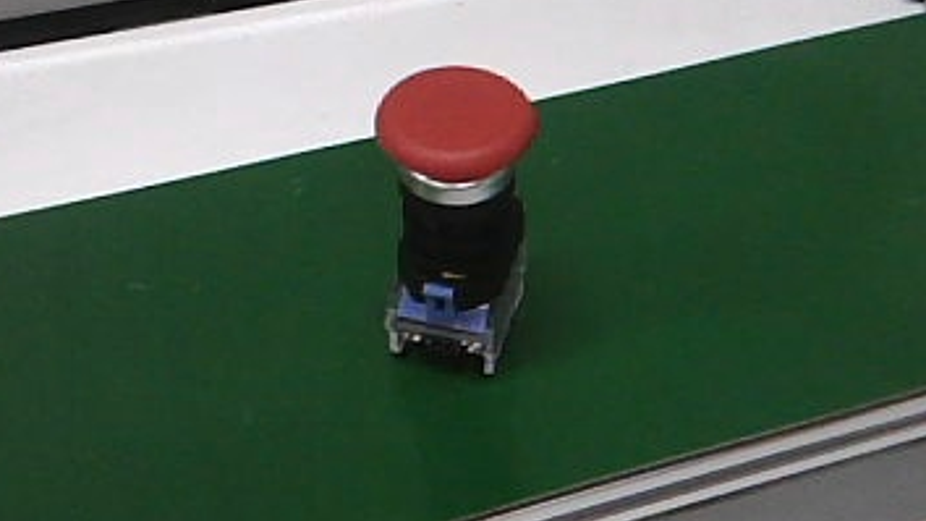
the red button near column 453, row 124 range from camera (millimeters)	288
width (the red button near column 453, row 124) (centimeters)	3.6
